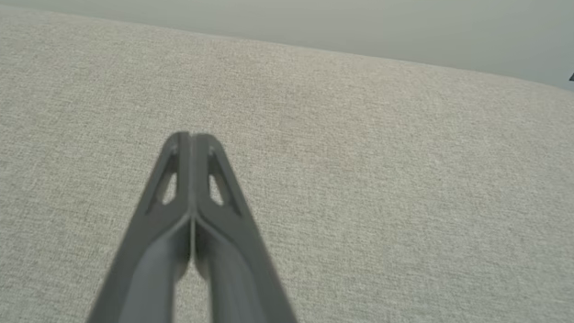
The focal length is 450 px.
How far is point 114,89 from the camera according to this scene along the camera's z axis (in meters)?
0.328

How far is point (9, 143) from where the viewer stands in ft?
0.865

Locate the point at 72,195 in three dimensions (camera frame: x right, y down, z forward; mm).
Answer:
(-124, 22, 250)

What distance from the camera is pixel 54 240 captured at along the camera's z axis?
0.751 feet

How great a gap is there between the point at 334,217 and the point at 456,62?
0.449 m

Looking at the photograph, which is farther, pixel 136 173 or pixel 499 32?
pixel 499 32

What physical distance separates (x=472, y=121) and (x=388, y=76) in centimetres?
7.9

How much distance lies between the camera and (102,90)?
1.064 ft

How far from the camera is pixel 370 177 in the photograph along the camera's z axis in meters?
0.323

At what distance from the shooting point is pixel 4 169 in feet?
0.820

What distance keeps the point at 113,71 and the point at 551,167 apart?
339mm

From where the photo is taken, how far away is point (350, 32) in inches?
24.94

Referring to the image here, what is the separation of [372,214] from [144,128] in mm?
156

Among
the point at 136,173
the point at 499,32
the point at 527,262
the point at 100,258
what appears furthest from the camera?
the point at 499,32

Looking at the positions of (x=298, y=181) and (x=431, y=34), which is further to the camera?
(x=431, y=34)

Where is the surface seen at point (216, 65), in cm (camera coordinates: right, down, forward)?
(-6.1, -8.4, 39.3)

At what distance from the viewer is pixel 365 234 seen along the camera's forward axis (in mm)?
287

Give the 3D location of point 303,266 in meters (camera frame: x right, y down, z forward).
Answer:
(0.007, 0.056, 0.261)

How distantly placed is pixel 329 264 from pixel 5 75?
0.888 feet

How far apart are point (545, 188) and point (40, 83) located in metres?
0.371

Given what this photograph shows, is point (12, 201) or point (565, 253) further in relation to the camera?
point (565, 253)

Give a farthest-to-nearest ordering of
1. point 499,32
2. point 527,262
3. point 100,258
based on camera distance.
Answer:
1. point 499,32
2. point 527,262
3. point 100,258

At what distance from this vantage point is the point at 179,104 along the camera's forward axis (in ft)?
1.099
